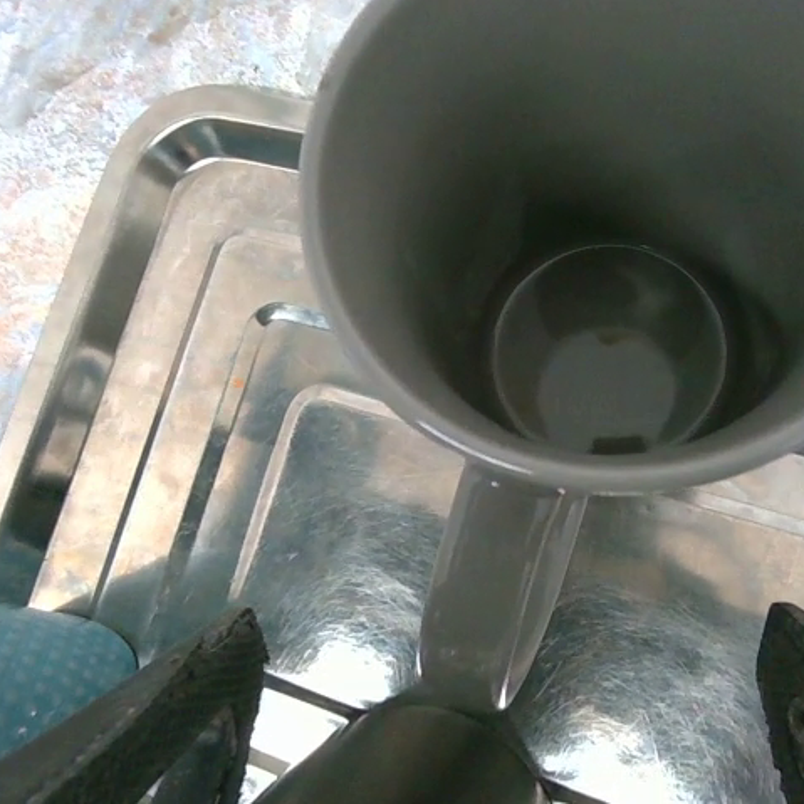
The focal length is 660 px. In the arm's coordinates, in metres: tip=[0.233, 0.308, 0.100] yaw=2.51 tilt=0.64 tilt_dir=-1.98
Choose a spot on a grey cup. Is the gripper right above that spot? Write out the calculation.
Grey cup: at (626, 217)
Going straight down, the gripper lands at: (562, 582)
Error right in the image ≈ 0.020 m
Error up in the image ≈ 0.091 m
Image right, in the arm's axes = (cos(yaw), sin(yaw)) = (cos(2.51), sin(2.51)) = (-0.807, 0.590)
Image up, in the arm's axes = (-sin(yaw), cos(yaw)) = (-0.590, -0.807)
Move = error right × image right + error up × image up = 0.020 × (-0.807, 0.590) + 0.091 × (-0.590, -0.807) = (-0.070, -0.062) m
Goal = tip + move = (0.233, 0.308) + (-0.070, -0.062) = (0.163, 0.246) m
Distance to move = √((-0.070)² + (-0.062)²) = 0.094 m
Lined up (within 0.02 m)? 0.094 ≥ 0.02, so no
